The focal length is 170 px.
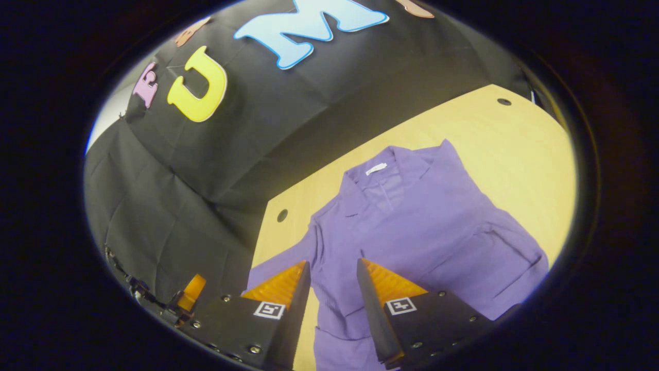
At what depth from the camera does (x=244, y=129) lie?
19.74 inches

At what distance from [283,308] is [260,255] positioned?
57.8 cm

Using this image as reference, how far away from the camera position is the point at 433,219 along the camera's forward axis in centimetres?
22.7

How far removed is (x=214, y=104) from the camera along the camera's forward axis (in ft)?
1.318

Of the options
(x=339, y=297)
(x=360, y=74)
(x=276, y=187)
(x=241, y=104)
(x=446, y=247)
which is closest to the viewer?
(x=446, y=247)

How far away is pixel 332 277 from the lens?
292 mm

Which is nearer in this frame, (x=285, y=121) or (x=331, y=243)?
(x=331, y=243)

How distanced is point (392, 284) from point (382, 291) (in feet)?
0.042

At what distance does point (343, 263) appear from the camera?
0.978 ft

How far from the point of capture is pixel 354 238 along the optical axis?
32.1cm

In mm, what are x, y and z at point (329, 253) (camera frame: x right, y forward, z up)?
(-1, 341, -161)

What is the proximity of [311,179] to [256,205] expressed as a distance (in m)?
0.411

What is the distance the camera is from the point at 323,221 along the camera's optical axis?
0.421 metres

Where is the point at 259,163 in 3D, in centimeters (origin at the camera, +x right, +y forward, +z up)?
(-28.6, 61.7, 12.0)

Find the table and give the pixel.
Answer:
[515,139]

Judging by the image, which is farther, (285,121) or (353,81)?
(285,121)

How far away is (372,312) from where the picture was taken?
73 mm

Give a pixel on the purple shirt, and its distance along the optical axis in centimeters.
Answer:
(412,221), 25.7 centimeters

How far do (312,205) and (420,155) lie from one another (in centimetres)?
35.7
